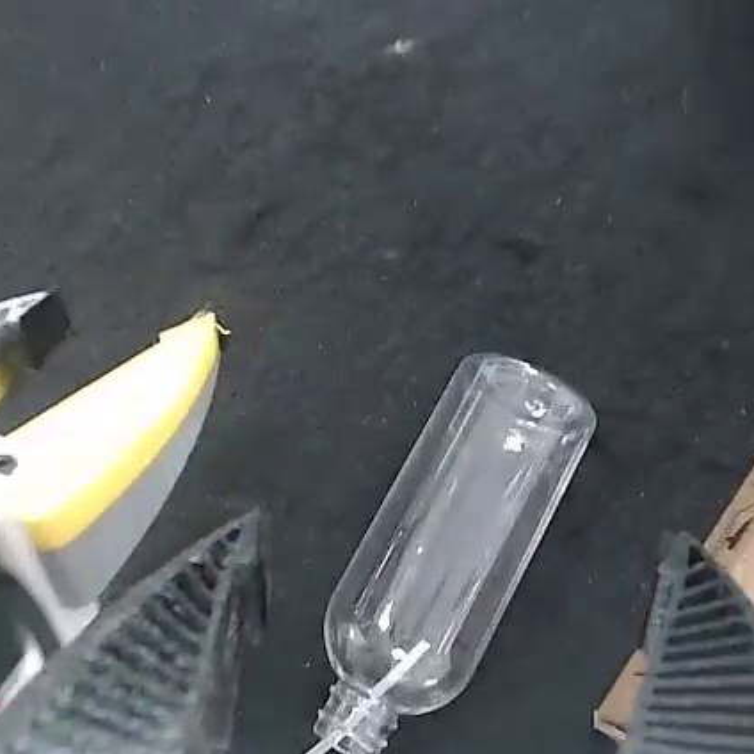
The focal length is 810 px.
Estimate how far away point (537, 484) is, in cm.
23.0
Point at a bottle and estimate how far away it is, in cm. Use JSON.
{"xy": [436, 568], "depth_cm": 22.6}
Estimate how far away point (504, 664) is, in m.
0.23
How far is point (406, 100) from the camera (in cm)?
28.8
